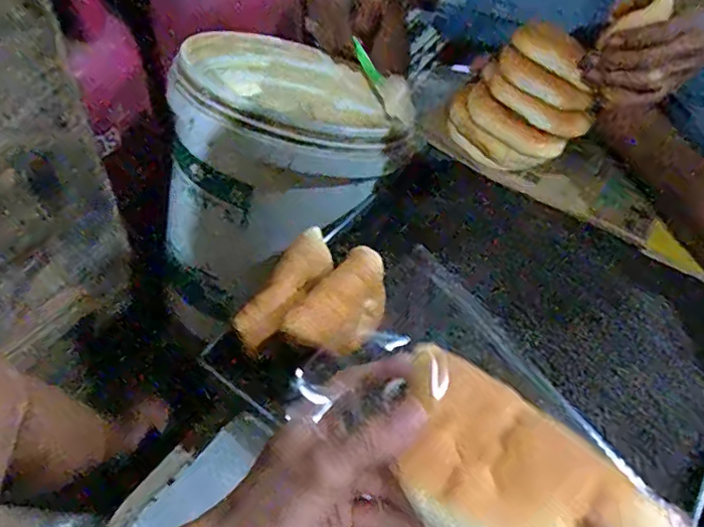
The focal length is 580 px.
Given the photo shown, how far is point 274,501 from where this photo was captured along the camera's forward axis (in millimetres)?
266

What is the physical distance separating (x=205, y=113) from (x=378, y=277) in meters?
0.28

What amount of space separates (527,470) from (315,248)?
0.38 metres

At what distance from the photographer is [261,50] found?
856mm

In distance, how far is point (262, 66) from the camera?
87.1 centimetres

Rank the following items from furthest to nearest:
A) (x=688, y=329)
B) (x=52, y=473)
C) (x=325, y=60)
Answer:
(x=325, y=60) → (x=688, y=329) → (x=52, y=473)

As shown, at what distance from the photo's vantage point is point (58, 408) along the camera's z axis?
0.56 m

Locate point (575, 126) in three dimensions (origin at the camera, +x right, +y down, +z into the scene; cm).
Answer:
(27.7, -17.0, 71.2)

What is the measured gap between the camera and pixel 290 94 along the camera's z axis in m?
0.89

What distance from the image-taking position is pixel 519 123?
0.72 metres

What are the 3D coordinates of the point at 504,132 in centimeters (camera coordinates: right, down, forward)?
(19.2, -16.6, 72.7)

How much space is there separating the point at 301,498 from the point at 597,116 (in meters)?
0.61

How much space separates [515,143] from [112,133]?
1.650 ft

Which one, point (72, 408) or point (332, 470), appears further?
point (72, 408)

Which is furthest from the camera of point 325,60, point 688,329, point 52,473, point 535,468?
point 325,60

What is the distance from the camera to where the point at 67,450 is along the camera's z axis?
568 millimetres

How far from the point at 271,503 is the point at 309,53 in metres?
0.75

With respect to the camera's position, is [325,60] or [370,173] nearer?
[370,173]

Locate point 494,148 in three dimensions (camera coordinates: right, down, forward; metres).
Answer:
(0.182, -0.147, 0.734)

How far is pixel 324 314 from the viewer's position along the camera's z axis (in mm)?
578

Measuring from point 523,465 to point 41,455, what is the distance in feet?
1.60

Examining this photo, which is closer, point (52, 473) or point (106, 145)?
point (52, 473)

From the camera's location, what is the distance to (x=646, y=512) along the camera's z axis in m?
0.24
